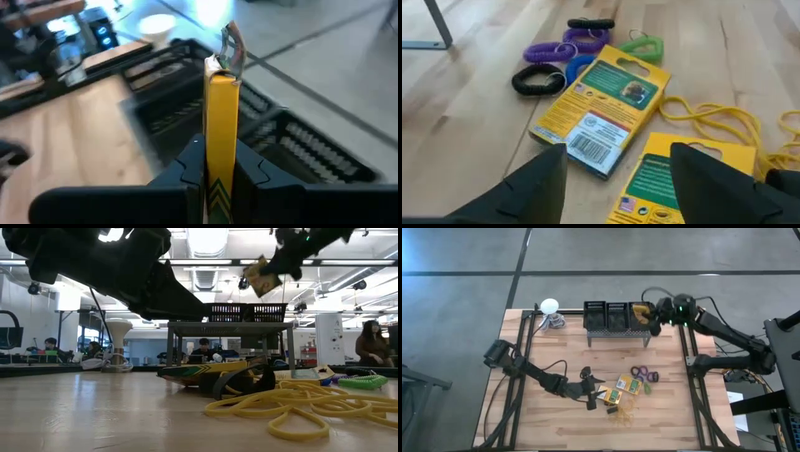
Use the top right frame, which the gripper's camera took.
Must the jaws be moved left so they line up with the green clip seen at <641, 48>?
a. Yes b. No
b
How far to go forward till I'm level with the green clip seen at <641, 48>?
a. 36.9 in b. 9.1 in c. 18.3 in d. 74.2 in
b
